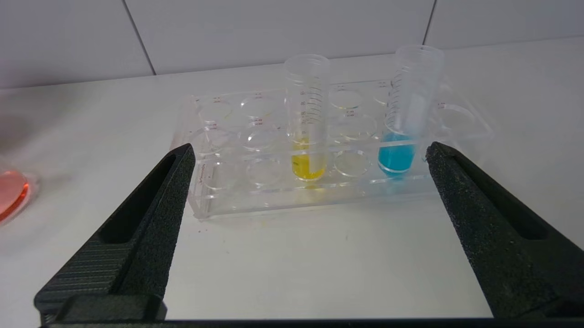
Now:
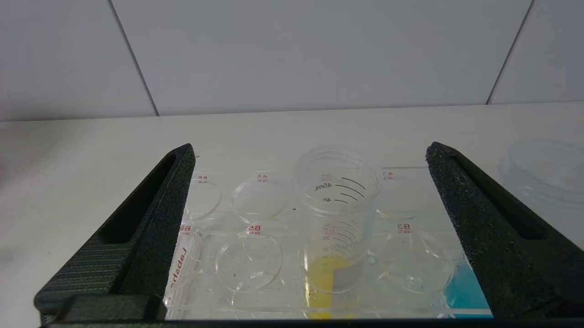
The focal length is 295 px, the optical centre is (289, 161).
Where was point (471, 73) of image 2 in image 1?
[407, 25]
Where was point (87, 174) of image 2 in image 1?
[107, 122]
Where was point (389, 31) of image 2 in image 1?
out of view
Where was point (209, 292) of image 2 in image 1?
[226, 183]
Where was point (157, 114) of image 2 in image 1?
[154, 73]
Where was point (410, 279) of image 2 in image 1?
[362, 162]
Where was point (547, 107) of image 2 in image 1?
[464, 50]
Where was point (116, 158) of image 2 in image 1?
[128, 108]
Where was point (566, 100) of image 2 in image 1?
[478, 44]
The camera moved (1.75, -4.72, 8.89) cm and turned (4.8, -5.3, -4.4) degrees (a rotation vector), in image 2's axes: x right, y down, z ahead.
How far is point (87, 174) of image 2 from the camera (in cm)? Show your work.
Same point in image 1: (107, 122)
Lens distortion: small
With the camera's turn undone = (107, 122) rotated by (-4.8, 5.3, 4.4) degrees = (146, 136)
Parallax in x = 146 − 87 = 59 px
Pixels from centre = 146 − 289 = -143 px
Depth = (focal length × move right − pixels from centre × move ahead) ÷ parallax = (295 × 1.75 − (-143) × 8.89) ÷ 59 = (516.25 − (-1271.27)) ÷ 59 = 1787.52 ÷ 59 = 30.3 cm
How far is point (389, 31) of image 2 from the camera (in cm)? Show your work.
Same point in image 1: out of view, so can't triangulate
Depth ≈ 29.9 cm
